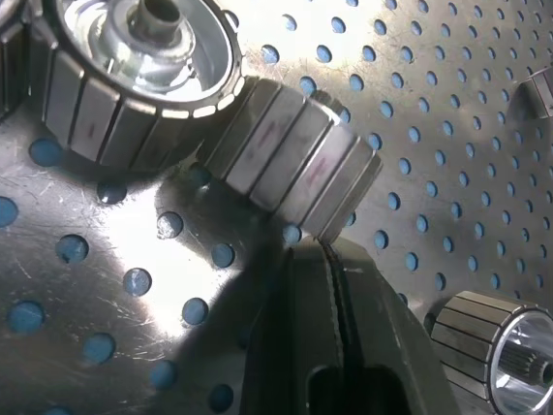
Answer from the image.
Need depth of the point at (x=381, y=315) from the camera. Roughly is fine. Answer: The point at (x=381, y=315) sits about 3 inches away.
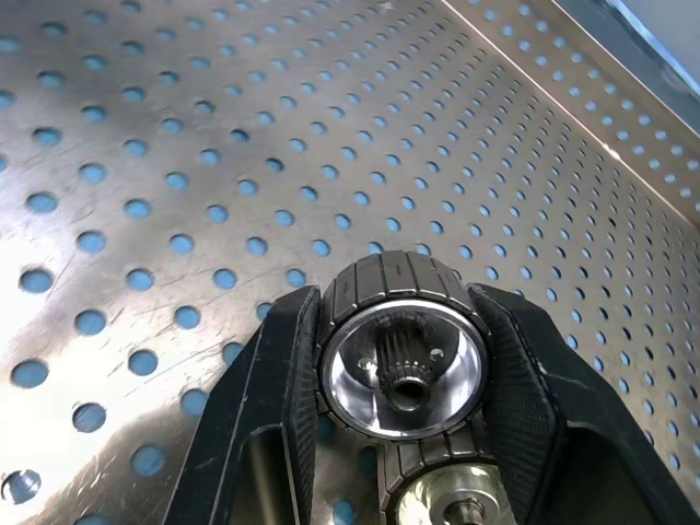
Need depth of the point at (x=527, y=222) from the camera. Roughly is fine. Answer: The point at (x=527, y=222) sits about 8 inches away.
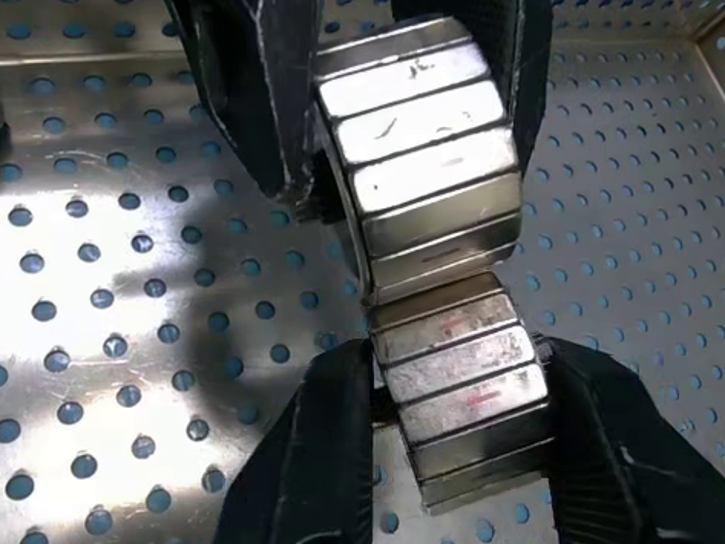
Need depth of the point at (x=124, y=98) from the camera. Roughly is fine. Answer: The point at (x=124, y=98) sits about 8 inches away.
